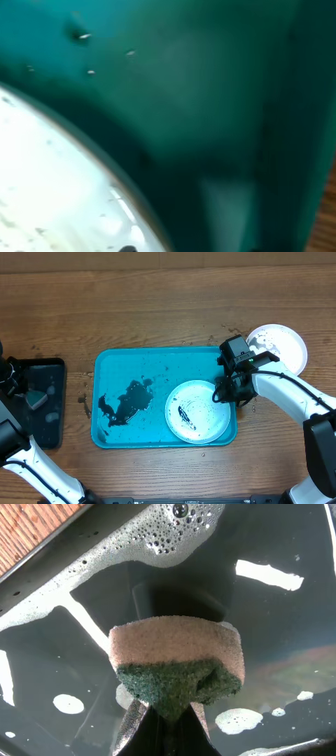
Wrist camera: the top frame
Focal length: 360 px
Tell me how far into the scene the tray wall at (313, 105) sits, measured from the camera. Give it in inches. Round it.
Roughly 4 inches from the viewpoint.
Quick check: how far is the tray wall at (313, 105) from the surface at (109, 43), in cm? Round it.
Close to 6 centimeters.
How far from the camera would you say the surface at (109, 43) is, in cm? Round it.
The camera is 10 centimeters from the surface at (109, 43).
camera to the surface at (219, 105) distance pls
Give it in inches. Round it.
The camera is 4 inches from the surface at (219, 105).
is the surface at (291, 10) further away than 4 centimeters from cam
Yes
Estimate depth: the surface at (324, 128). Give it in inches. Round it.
I'd estimate 4 inches.
